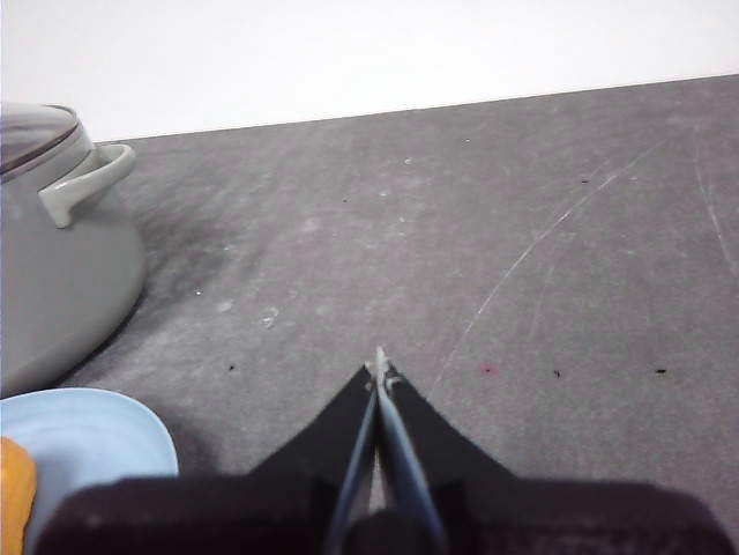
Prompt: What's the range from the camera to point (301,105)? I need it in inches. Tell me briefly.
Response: Looks like 29.7in.

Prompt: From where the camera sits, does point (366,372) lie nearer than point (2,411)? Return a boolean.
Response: True

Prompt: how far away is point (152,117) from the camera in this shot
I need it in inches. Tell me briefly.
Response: Depth: 31.1in.

